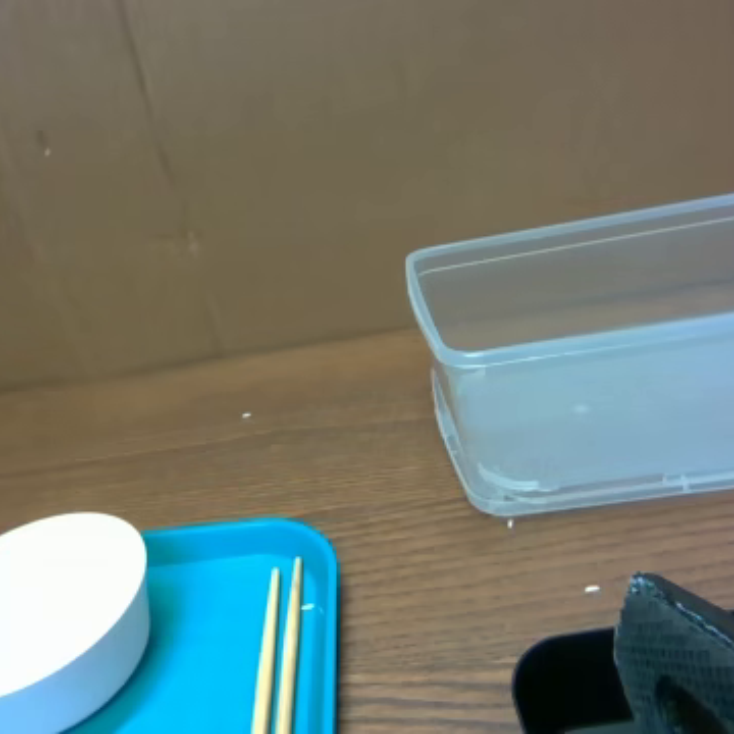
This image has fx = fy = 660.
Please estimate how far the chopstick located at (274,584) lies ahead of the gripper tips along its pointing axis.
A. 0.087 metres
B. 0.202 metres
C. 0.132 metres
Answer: B.
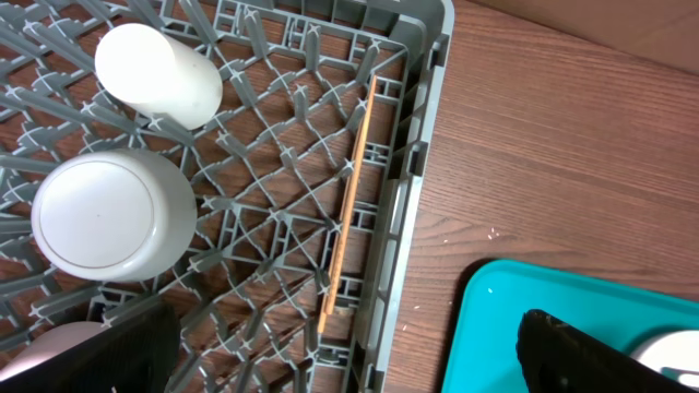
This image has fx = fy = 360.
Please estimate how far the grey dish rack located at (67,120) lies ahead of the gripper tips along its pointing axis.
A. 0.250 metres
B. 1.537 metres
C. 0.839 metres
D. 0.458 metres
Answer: A.
